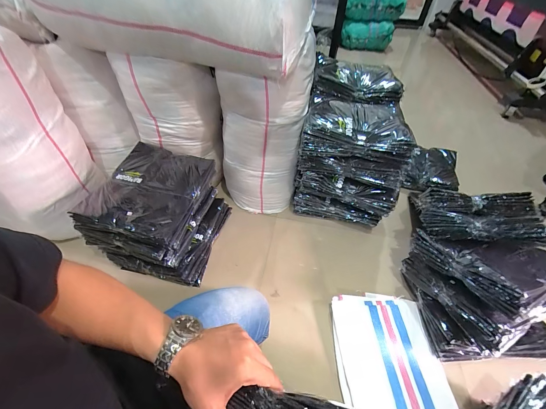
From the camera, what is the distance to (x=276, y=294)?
2.741 ft

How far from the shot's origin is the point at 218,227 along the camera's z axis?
946 millimetres

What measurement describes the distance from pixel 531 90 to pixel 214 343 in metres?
1.970

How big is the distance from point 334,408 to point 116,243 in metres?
0.697

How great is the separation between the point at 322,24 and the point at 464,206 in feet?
5.440

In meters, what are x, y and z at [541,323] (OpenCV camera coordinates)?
(0.730, 0.323, 0.681)

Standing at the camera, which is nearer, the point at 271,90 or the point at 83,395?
the point at 83,395

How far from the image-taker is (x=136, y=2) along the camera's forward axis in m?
0.536

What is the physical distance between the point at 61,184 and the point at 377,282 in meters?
1.047

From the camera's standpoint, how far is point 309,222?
1030 millimetres

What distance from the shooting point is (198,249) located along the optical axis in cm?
85.7

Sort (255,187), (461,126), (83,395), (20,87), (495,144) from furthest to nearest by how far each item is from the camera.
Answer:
1. (461,126)
2. (495,144)
3. (255,187)
4. (20,87)
5. (83,395)

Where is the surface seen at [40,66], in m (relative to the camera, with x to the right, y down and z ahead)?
(-0.616, -0.366, 0.666)

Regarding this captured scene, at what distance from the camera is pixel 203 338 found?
0.323 metres

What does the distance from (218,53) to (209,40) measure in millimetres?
51

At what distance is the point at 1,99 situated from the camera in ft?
1.888

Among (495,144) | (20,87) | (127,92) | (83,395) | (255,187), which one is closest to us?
(83,395)

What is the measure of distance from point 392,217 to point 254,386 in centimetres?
91.1

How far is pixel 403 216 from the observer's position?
1047 millimetres

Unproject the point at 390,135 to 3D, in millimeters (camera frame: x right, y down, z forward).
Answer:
(334, -198, 713)

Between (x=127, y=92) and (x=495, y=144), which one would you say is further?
(x=495, y=144)

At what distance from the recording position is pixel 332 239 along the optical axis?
981 millimetres
